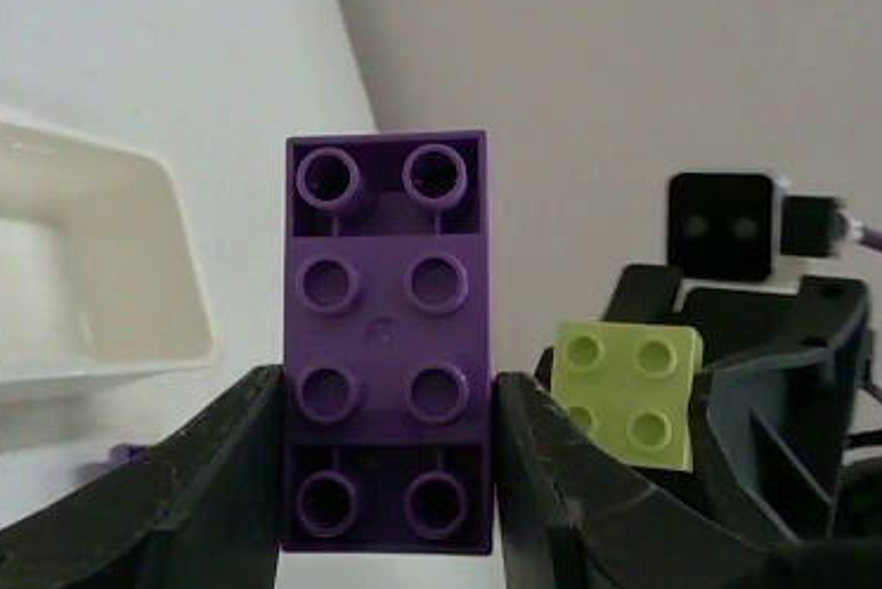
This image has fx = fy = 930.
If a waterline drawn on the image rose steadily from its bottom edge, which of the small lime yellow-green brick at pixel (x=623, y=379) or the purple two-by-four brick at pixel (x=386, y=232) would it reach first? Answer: the small lime yellow-green brick
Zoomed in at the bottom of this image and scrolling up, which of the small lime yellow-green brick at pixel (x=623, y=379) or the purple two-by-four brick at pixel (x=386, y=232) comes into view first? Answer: the small lime yellow-green brick
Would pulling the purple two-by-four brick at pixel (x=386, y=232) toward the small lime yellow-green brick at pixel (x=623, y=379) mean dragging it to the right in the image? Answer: yes
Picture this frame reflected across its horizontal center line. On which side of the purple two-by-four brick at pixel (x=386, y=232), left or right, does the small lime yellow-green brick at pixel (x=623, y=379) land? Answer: right
